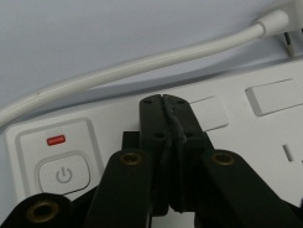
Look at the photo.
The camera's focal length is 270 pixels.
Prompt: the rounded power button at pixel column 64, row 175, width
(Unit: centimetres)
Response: 1.8cm

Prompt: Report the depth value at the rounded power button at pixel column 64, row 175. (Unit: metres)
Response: 0.098m

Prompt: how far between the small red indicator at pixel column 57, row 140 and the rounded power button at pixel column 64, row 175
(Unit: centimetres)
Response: 1.3cm

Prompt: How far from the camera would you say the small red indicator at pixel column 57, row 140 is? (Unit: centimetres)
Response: 10.2cm

